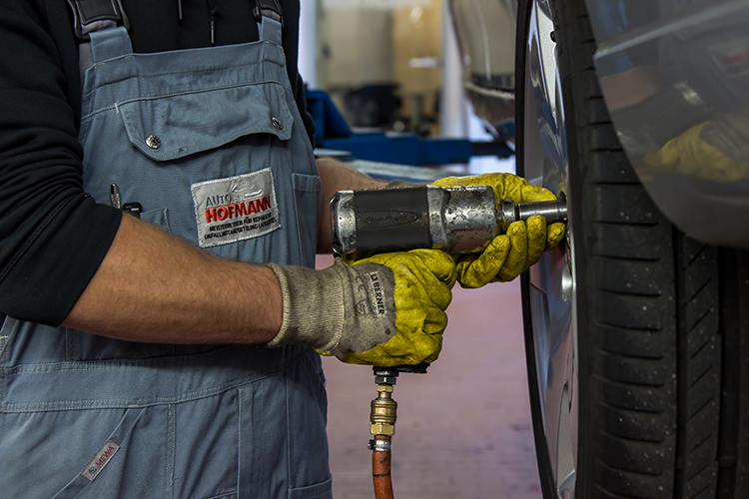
| the yellow work glove located at [370, 307] depth estimate | 110.4 cm |
| the pneumatic impact wrench located at [426, 219] depth estimate | 112.3 cm |
| the spot at pixel [252, 57] depth estimate | 118.9 cm |
| the brass hose fitting depth estimate | 116.3 cm |
| the spot at pixel [223, 364] depth estimate | 116.7 cm |
| the spot at pixel [90, 62] depth estimate | 107.4 cm |
| the spot at pixel [231, 166] depth value | 115.3 cm |
